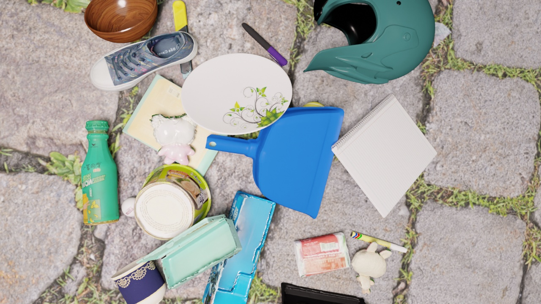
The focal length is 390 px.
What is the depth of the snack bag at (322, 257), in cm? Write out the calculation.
Edges: (296, 259), (347, 248)
Physical size ≈ 11.5 cm
Apparent size = √((347 − 296)² + (259 − 248)²) = 52 px
Distance from the camera = focal length × physical size / apparent size = 390 × 11.5 / 52 = 86.2 cm
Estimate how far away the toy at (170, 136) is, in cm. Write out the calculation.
Edges: (184, 114), (184, 165)
Physical size ≈ 10.4 cm
Apparent size = 165 − 114 = 51 px
Distance from the camera = focal length × physical size / apparent size = 390 × 10.4 / 51 = 79.5 cm
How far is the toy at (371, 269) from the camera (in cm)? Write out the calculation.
Edges: (391, 252), (362, 291)
Physical size ≈ 10.8 cm
Apparent size = √((391 − 362)² + (291 − 252)²) = 49 px
Distance from the camera = focal length × physical size / apparent size = 390 × 10.8 / 49 = 86.0 cm
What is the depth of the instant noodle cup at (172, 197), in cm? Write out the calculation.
Edges: (134, 202), (211, 201)
Physical size ≈ 15.3 cm
Apparent size = √((211 − 134)² + (202 − 201)²) = 77 px
Distance from the camera = focal length × physical size / apparent size = 390 × 15.3 / 77 = 77.5 cm
